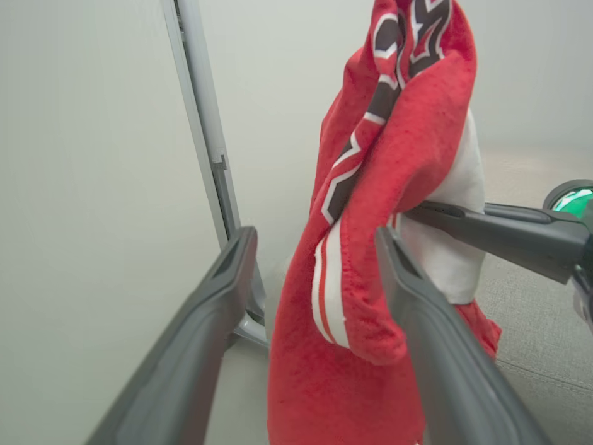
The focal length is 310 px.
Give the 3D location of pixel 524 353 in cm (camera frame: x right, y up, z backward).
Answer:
(24.5, -14.2, -30.8)

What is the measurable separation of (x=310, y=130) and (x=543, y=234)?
86.9 cm

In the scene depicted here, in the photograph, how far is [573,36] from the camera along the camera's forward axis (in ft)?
2.700

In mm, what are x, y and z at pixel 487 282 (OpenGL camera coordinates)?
(255, -81, -389)

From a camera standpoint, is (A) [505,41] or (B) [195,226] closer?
(B) [195,226]

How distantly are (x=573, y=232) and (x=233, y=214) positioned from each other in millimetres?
712

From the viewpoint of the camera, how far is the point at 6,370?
48.4 cm

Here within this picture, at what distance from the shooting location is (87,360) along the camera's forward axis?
57.2cm

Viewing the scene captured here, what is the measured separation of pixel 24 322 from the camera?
0.493 metres

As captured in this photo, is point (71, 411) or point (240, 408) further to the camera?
point (240, 408)

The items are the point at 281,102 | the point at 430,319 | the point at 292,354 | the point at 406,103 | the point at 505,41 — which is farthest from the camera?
the point at 505,41

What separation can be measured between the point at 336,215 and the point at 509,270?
0.393 meters

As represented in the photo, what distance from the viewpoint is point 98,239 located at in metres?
0.556

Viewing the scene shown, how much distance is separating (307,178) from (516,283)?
67.4 centimetres

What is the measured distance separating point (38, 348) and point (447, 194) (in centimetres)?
64.3

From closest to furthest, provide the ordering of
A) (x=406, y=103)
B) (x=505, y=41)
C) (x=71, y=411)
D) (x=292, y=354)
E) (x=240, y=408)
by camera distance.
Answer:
1. (x=406, y=103)
2. (x=292, y=354)
3. (x=71, y=411)
4. (x=240, y=408)
5. (x=505, y=41)

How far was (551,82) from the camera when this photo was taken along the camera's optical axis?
0.909 metres

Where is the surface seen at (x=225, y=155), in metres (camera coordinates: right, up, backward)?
(-0.163, 0.157, -0.727)

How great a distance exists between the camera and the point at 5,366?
0.482 meters

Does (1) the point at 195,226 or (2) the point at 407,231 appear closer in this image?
(2) the point at 407,231

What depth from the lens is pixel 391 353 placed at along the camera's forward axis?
0.380ft

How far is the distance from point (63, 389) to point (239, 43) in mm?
756

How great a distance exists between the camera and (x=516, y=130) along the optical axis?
1.035 m
